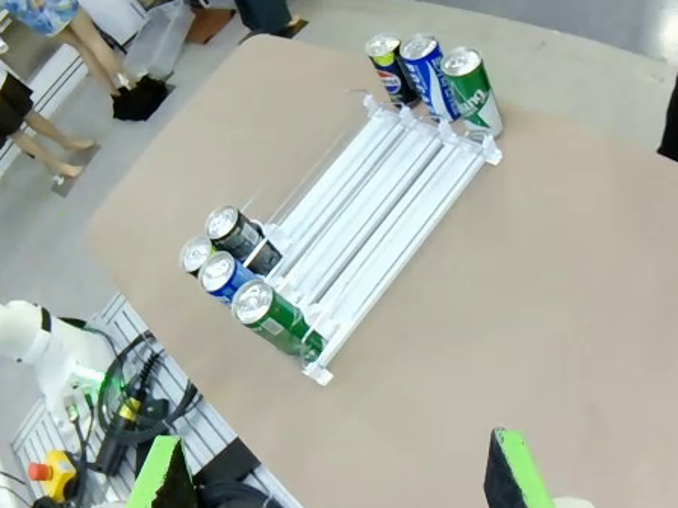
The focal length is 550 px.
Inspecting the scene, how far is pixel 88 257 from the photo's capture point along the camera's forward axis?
2.647 metres

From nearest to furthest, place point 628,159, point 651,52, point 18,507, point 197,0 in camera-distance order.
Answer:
point 628,159, point 18,507, point 651,52, point 197,0

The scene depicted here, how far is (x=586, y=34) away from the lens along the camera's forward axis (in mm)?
1891

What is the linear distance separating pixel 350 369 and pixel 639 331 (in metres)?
0.336

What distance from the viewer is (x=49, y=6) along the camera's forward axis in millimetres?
2482

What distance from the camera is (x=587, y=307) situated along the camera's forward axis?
21.88 inches

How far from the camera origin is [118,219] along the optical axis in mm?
1047

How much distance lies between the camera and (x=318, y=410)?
64.4 centimetres

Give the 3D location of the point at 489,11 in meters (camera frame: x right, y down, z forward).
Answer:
(0.651, -1.067, 2.192)

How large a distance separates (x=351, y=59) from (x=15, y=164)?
3.908 metres

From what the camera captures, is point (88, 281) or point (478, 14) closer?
point (478, 14)

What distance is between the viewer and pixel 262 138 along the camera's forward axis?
954 mm

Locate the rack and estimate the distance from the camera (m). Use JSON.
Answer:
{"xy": [380, 198], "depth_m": 0.754}

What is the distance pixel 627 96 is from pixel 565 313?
4.836 ft

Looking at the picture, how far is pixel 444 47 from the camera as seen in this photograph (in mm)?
2188

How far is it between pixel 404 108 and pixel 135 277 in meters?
0.542

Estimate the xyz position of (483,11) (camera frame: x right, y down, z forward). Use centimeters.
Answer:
(62.8, -107.3, 221.1)

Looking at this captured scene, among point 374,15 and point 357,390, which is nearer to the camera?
point 357,390
